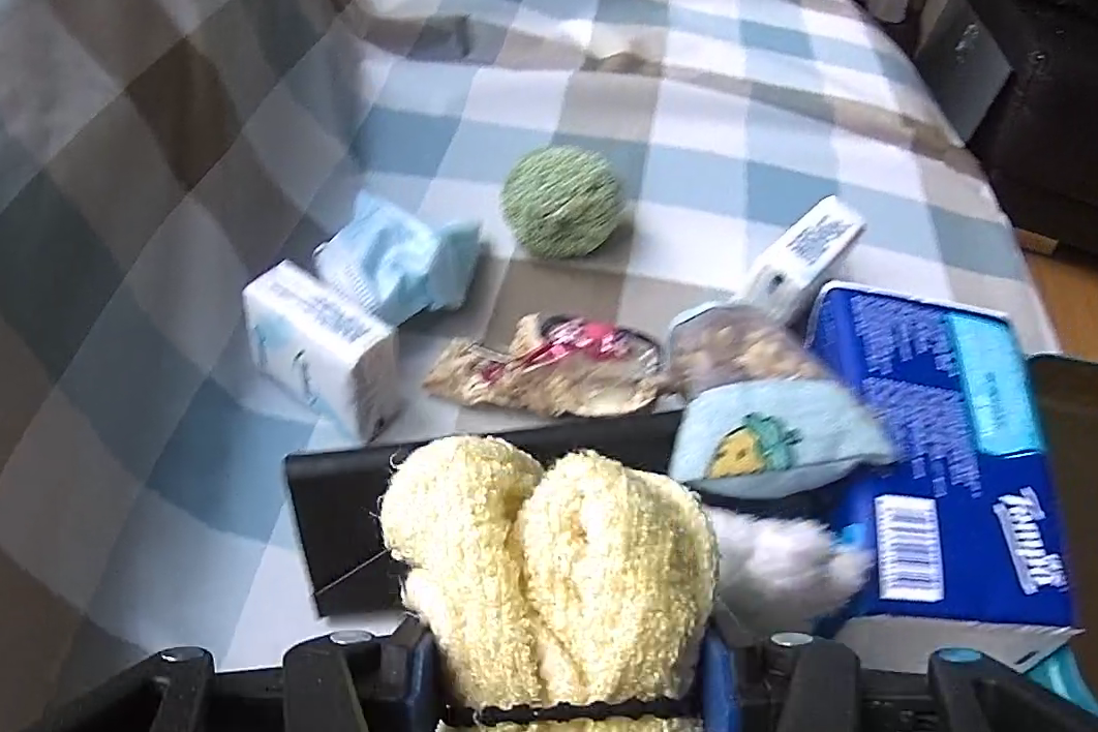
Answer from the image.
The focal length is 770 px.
Input: Let me check the distance from the green ball at 567,203 to the black folder at 355,516. Report lengths in inches.
Output: 7.6
Input: What's the distance from my viewpoint to the checked tablecloth at 55,330? Report lengths in inches.
Output: 9.6
Input: What is the Euclidean distance between the checked tablecloth at 55,330 and the blue tissue pack at 944,475? Report lengths in inches.
Output: 13.4
Input: closer one? the yellow towel roll at 561,578 / the light blue pouch at 779,438
Output: yellow towel roll
Input: In the real world, how wide is the green ball at 567,203? Report lengths in inches.
Output: 2.5
Input: Looking at this photo, what's the depth of the green ball at 567,203? Report lengths in inches.
Output: 14.7
